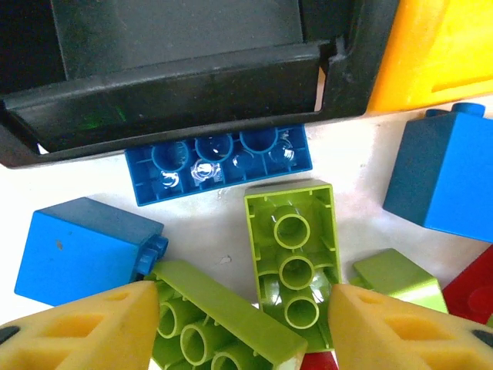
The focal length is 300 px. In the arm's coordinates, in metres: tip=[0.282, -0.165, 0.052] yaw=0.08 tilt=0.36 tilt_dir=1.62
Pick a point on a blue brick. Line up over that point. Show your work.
Blue brick: pixel (89, 247)
Spot straight below the gripper: (242, 256)
Offset right in the image ~ -0.054 m
Offset up in the image ~ 0.011 m
Image right, in the arm's axes = (cos(yaw), sin(yaw)) = (cos(0.08), sin(0.08)) = (0.997, 0.080)
Image up, in the arm's axes = (-sin(yaw), cos(yaw)) = (-0.080, 0.997)
Move = offset right * image right + offset up * image up = -0.054 * (0.997, 0.080) + 0.011 * (-0.080, 0.997) = (-0.055, 0.007) m
Target = tip + move = (0.282, -0.165) + (-0.055, 0.007) = (0.227, -0.158) m
Length of the move = sqrt((-0.055)**2 + 0.007**2) = 0.055 m
Lined up before moving (within 0.02 m)? 0.055 >= 0.02, so no
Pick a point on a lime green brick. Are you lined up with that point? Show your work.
Lime green brick: pixel (290, 216)
Spot straight below the gripper: (242, 256)
Offset right in the image ~ 0.017 m
Offset up in the image ~ 0.022 m
Image right, in the arm's axes = (cos(yaw), sin(yaw)) = (cos(0.08), sin(0.08)) = (0.997, 0.080)
Image up, in the arm's axes = (-sin(yaw), cos(yaw)) = (-0.080, 0.997)
Move = offset right * image right + offset up * image up = 0.017 * (0.997, 0.080) + 0.022 * (-0.080, 0.997) = (0.015, 0.023) m
Target = tip + move = (0.282, -0.165) + (0.015, 0.023) = (0.297, -0.142) m
Length of the move = sqrt(0.015**2 + 0.023**2) = 0.027 m
Lined up (within 0.02 m)? 0.027 >= 0.02, so no
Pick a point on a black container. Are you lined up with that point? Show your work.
Black container: pixel (103, 76)
Spot straight below the gripper: (242, 256)
Offset right in the image ~ -0.040 m
Offset up in the image ~ 0.065 m
Image right, in the arm's axes = (cos(yaw), sin(yaw)) = (cos(0.08), sin(0.08)) = (0.997, 0.080)
Image up, in the arm's axes = (-sin(yaw), cos(yaw)) = (-0.080, 0.997)
Move = offset right * image right + offset up * image up = -0.040 * (0.997, 0.080) + 0.065 * (-0.080, 0.997) = (-0.045, 0.062) m
Target = tip + move = (0.282, -0.165) + (-0.045, 0.062) = (0.237, -0.103) m
Length of the move = sqrt((-0.045)**2 + 0.062**2) = 0.077 m
Lined up (within 0.02 m)? 0.077 >= 0.02, so no
